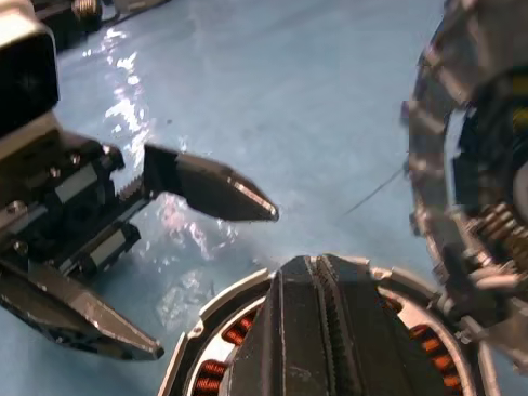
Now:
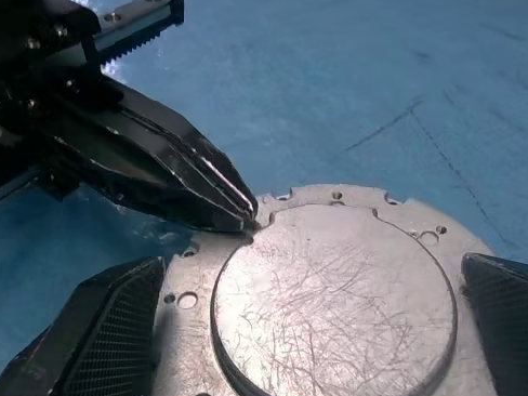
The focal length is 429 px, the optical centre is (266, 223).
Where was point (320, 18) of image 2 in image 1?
[322, 92]
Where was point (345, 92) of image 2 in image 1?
[347, 157]
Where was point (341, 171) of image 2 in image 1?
[346, 231]
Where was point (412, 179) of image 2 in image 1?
[412, 230]
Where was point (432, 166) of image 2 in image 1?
hidden
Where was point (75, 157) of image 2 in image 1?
moved
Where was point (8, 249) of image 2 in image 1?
hidden
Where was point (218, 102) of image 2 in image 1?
hidden
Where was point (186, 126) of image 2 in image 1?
moved
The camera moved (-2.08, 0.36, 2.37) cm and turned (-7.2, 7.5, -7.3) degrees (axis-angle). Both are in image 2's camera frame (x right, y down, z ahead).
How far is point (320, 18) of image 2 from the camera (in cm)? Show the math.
In image 1: (322, 92)
Lens distortion: small
With the camera's turn undone = (322, 92) rotated by (7.2, -7.5, 7.3) degrees = (287, 37)
Disparity in x = 287 − 320 = -33 px
Pixels from centre = 287 − 266 = 21 px
Depth = (focal length × move right − pixels from centre × move ahead) / disparity = (429 × (-2.08) − 21 × 2.37) / (-33) = (-892.32 − 49.77) / (-33) = -942.09 / (-33) = 28.5 cm
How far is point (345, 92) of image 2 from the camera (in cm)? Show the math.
In image 1: (347, 157)
Lens distortion: small
With the camera's turn undone = (347, 157) rotated by (7.2, -7.5, 7.3) degrees = (303, 110)
Disparity in x = 303 − 345 = -42 px
Pixels from centre = 303 − 266 = 37 px
Depth = (focal length × move right − pixels from centre × move ahead) / disparity = (429 × (-2.08) − 37 × 2.37) / (-42) = (-892.32 − 87.69) / (-42) = -980.01 / (-42) = 23.3 cm
